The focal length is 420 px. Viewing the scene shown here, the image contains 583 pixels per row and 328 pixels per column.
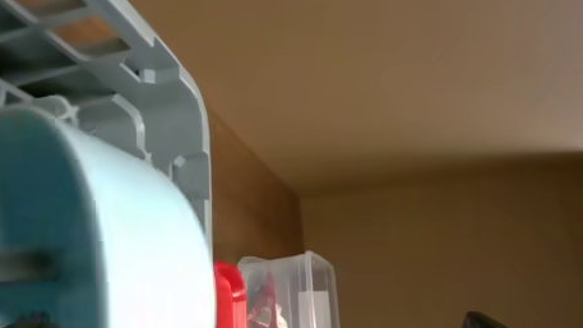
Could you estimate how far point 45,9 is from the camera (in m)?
0.170

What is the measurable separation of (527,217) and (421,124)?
0.501 metres

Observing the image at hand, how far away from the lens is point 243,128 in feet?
2.093

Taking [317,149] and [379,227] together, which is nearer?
[317,149]

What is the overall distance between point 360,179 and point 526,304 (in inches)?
18.70

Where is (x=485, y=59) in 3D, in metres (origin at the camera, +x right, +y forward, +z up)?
(0.231, 0.521, 0.125)

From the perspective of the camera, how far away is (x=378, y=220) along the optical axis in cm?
109.6

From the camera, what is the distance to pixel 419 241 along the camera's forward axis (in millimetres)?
1060

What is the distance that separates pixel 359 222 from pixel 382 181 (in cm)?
14.1

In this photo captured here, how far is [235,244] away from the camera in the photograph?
581 millimetres

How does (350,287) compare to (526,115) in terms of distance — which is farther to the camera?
(350,287)

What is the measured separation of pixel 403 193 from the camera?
1.095m

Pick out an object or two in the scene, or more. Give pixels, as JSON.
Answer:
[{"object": "blue bowl", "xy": [68, 262]}]

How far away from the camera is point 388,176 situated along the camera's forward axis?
38.80 inches

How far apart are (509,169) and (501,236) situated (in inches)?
6.37

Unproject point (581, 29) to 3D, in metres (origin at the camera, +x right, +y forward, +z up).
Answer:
(0.314, 0.481, 0.145)

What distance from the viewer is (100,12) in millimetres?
172

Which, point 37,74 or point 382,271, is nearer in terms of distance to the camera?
point 37,74
